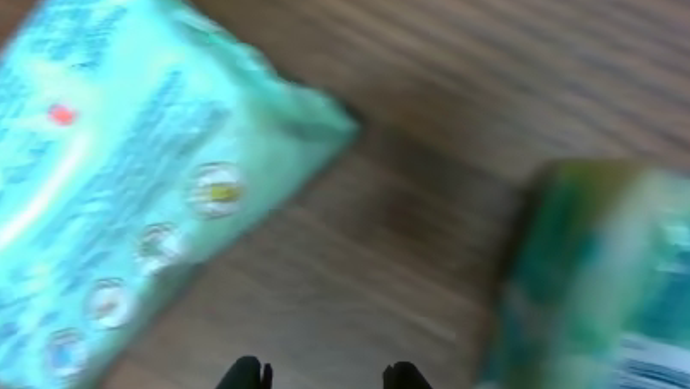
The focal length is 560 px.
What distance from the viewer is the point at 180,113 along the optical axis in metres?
0.121

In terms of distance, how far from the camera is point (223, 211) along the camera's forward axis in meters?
0.123

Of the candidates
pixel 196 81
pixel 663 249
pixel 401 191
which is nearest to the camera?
pixel 663 249

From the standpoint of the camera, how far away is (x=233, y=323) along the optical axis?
15.3 cm

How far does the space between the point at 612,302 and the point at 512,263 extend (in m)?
0.053

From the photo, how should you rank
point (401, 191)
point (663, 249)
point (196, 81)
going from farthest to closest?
point (401, 191)
point (196, 81)
point (663, 249)

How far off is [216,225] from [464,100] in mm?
68

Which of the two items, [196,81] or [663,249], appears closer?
[663,249]

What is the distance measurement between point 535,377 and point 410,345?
5.4 centimetres

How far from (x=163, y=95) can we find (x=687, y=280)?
10.5 centimetres

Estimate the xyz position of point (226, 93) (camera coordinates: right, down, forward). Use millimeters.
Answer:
(-25, -22, 119)

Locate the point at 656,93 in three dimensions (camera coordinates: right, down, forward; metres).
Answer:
(0.074, -0.024, 0.132)

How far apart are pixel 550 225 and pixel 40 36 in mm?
121

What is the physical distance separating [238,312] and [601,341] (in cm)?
9.5

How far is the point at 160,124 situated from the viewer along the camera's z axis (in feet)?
0.403

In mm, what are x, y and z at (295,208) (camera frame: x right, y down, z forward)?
(-13, 4, 148)

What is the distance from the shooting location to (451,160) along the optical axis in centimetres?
14.1

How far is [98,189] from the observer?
0.132 meters

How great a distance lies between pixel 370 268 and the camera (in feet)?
0.479

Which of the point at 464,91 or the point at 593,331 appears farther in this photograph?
the point at 464,91

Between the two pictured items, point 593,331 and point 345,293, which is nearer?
point 593,331

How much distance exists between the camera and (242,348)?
15.3cm

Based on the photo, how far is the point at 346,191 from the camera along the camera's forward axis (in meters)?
0.146
